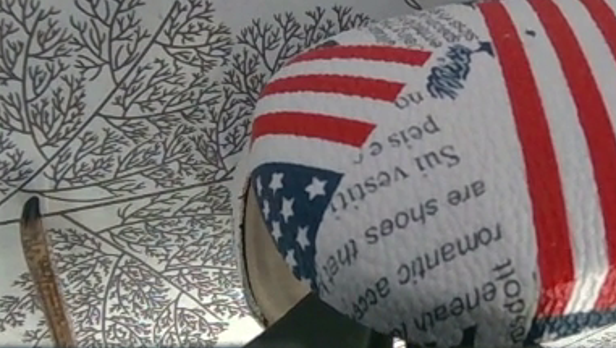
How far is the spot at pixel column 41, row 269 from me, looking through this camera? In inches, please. Looks like 5.5 in.
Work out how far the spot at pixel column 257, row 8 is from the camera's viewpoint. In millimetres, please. It's roughly 124 mm from the lens.
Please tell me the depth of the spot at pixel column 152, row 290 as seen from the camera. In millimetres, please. The camera is 151 mm from the spot at pixel column 152, row 290.
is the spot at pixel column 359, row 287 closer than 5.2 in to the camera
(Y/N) Y
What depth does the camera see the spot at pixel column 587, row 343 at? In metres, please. 0.218 m.
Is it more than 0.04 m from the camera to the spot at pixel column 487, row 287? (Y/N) Y
